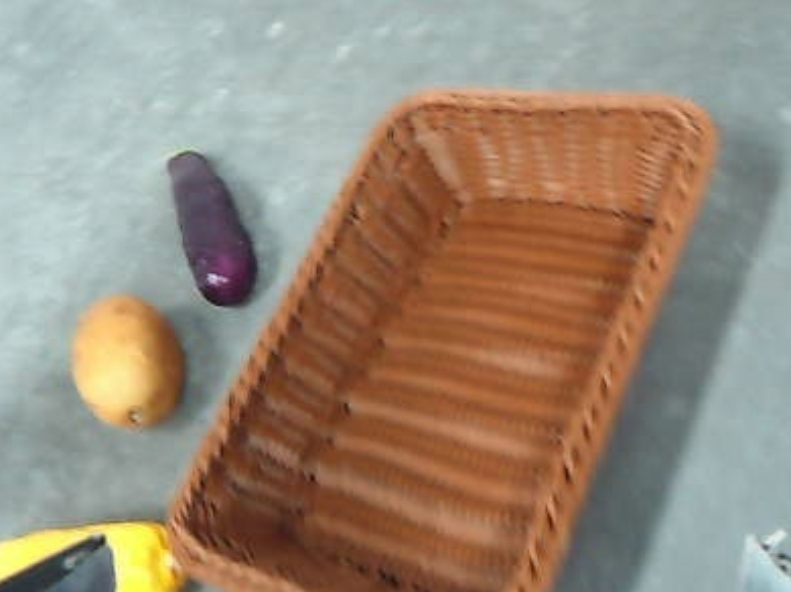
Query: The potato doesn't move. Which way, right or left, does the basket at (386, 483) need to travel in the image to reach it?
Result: Left
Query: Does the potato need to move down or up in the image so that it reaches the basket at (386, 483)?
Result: Down
